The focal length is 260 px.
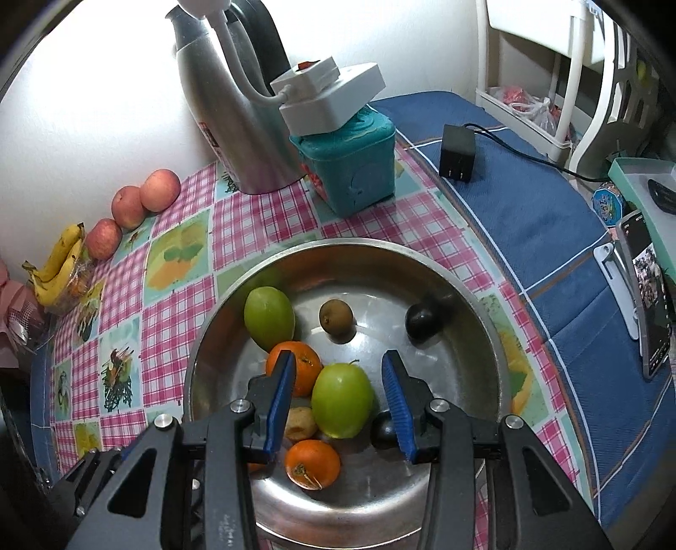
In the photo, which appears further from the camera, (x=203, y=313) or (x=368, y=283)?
(x=203, y=313)

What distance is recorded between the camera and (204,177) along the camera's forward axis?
36.0 cm

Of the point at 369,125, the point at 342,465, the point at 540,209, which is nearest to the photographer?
the point at 342,465

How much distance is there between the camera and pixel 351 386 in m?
0.147

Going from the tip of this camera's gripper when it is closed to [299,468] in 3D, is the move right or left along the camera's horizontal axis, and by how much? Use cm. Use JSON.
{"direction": "left", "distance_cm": 2.4}

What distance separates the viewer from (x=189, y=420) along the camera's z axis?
0.159 m

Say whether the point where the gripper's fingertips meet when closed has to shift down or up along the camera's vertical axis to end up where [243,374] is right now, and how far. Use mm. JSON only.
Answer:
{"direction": "down", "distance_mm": 33}

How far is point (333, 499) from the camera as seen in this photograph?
0.144 m

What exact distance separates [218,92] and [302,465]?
323 mm

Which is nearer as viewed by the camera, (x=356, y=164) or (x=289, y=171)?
(x=356, y=164)

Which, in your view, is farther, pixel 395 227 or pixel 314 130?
pixel 395 227

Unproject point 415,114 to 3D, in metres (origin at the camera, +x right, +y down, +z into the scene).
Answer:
(0.123, -0.277, 0.326)

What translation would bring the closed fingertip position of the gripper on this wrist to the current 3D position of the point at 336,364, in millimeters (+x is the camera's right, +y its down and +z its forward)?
(-1, 10, 30)

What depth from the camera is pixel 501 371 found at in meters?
0.133

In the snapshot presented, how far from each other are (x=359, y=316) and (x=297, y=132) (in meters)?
0.159

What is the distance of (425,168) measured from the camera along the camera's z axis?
0.868 ft

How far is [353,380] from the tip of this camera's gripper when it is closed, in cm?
2.8

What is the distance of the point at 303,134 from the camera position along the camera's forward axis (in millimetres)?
180

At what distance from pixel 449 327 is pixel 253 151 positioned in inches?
10.30

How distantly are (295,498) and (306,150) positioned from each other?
0.273 metres

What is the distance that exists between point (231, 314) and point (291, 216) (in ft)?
0.409

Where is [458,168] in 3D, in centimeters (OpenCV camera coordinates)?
(12.9, -13.0, 23.2)

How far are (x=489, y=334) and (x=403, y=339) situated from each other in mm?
66

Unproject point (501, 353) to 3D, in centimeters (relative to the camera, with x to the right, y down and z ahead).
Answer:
(10.4, 3.9, 13.8)

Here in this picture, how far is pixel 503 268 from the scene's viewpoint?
194 millimetres

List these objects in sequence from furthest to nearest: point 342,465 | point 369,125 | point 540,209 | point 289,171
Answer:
point 289,171, point 540,209, point 369,125, point 342,465

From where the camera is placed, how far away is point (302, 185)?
0.291m
